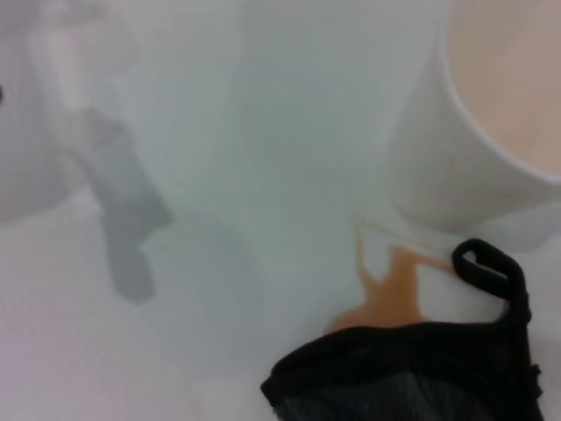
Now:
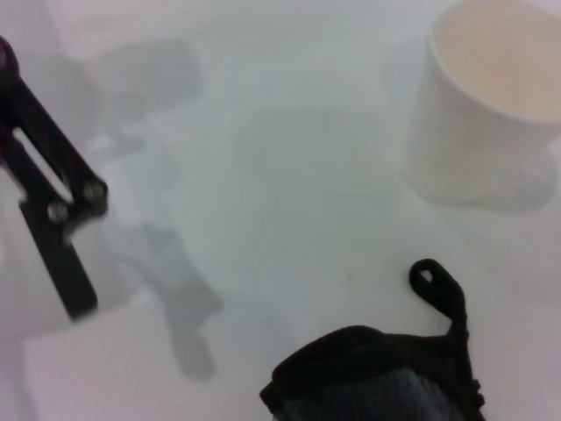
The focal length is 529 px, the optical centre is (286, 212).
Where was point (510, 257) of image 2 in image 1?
[526, 216]
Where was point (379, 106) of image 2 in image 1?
[404, 22]
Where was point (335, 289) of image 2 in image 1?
[328, 236]
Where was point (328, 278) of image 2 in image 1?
[322, 223]
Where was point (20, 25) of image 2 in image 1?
out of view
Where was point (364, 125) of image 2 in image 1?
[384, 44]
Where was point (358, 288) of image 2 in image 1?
[354, 237]
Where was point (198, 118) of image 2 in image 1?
[189, 14]
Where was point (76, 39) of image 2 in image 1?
out of view
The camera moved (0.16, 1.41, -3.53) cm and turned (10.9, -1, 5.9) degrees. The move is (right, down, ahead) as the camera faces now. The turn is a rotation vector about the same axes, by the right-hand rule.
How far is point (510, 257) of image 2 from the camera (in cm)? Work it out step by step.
In image 1: (526, 216)
Lens distortion: small
With the camera's turn undone = (526, 216) rotated by (-10.9, 1, -5.9) degrees = (545, 292)
Parallax in x = 545 - 510 = 35 px
Pixels from centre = 545 - 286 = 259 px
Depth = (focal length * move right - pixels from centre * move ahead) / parallax = (529 * 0.16 - 259 * (-3.53)) / 35 = (84.64 - (-914.27)) / 35 = 998.91 / 35 = 28.5 cm
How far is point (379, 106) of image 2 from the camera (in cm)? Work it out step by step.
In image 1: (404, 22)
Lens distortion: small
With the camera's turn undone = (404, 22) rotated by (-10.9, 1, -5.9) degrees = (393, 118)
Parallax in x = 393 - 379 = 14 px
Pixels from centre = 393 - 286 = 107 px
Depth = (focal length * move right - pixels from centre * move ahead) / parallax = (529 * 0.16 - 107 * (-3.53)) / 14 = (84.64 - (-377.71)) / 14 = 462.35 / 14 = 33.0 cm
